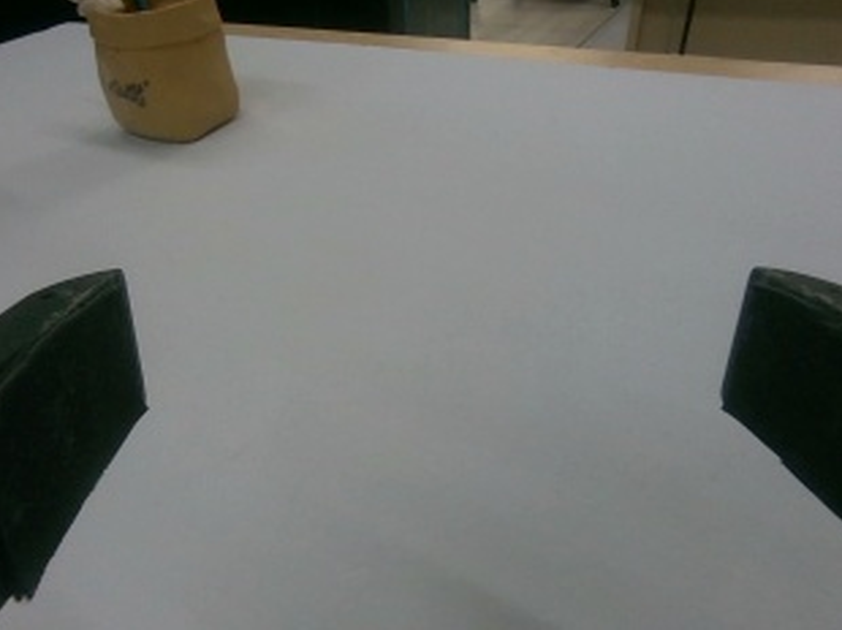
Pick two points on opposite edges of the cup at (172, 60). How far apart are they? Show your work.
Real size ≈ 7.9 cm
Edge pixels: (99, 78), (223, 49)
Size in pixels = sqrt((223 - 99)^2 + (78 - 49)^2) = 127 px
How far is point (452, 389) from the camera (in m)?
0.192
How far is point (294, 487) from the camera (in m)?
0.169
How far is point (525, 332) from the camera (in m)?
0.208
